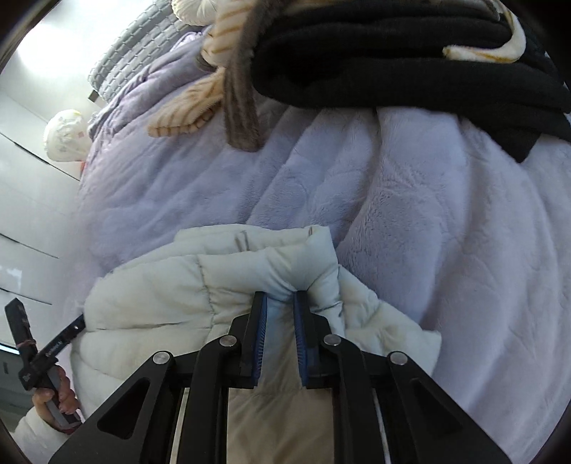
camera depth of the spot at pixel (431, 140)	11 cm.
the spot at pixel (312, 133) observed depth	17 cm.
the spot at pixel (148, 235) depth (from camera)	25 cm.
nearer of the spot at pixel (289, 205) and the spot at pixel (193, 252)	The spot at pixel (193, 252).
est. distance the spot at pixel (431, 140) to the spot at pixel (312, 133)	10 cm.
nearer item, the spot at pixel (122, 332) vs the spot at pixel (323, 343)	The spot at pixel (323, 343).
